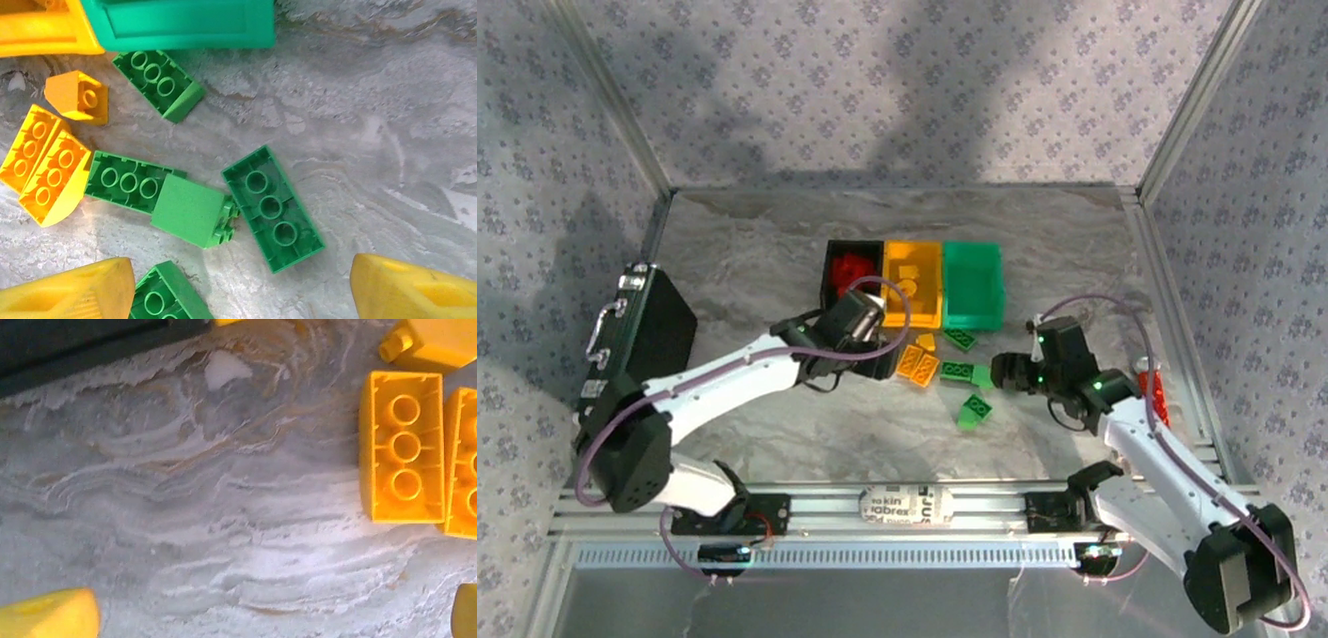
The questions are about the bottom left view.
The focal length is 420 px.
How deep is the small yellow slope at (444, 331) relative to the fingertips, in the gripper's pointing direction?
0.110 metres.
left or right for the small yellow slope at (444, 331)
Right.
